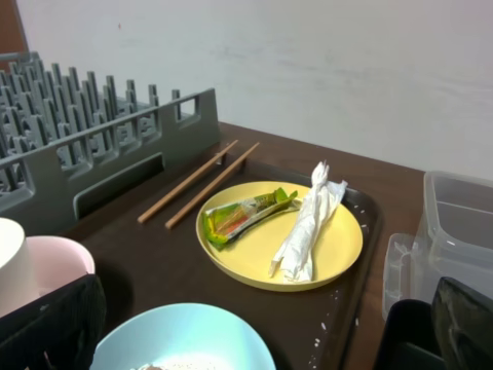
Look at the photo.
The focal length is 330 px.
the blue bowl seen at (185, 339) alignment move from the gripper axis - Left by 57 millimetres, down by 130 millimetres
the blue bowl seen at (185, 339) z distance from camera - 238 millimetres
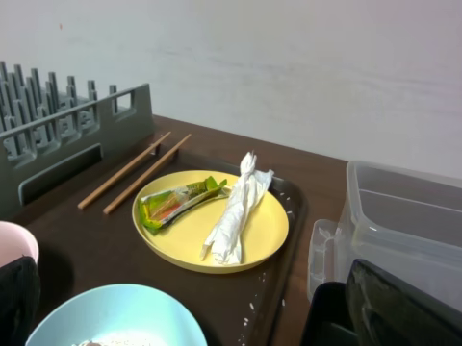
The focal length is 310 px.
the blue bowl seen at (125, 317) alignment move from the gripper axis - Left by 49 millimetres, down by 131 millimetres
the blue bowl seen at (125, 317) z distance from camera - 239 millimetres
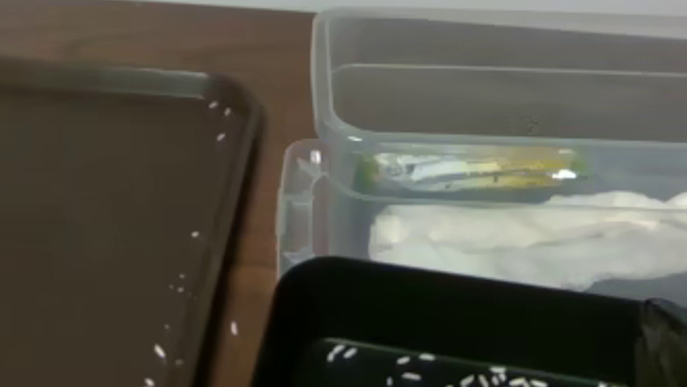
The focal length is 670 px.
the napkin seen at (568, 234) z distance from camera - 334 millimetres
